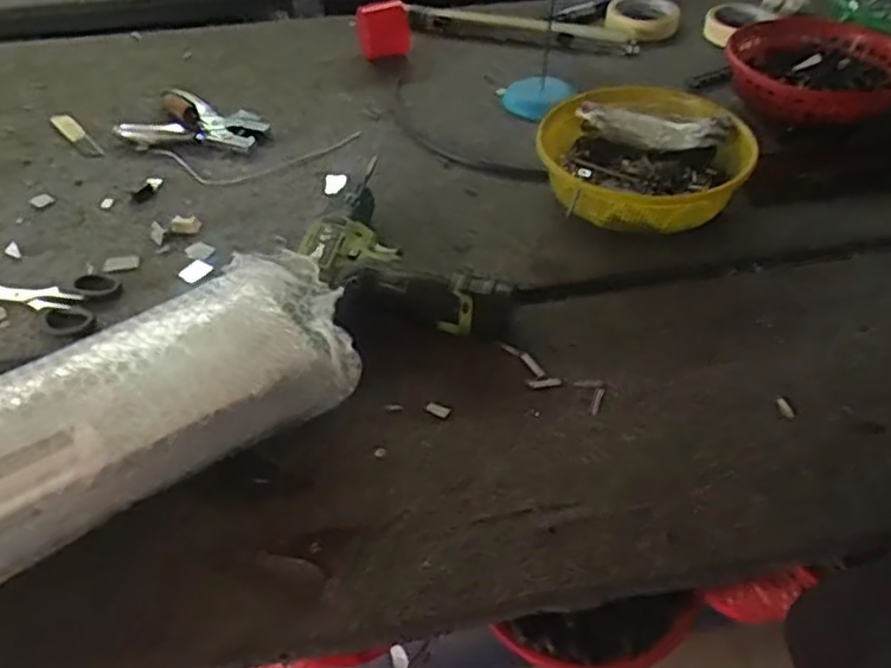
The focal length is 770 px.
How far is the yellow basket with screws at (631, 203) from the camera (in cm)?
72.5
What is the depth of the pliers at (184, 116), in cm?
83.7
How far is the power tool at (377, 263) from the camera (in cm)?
67.5
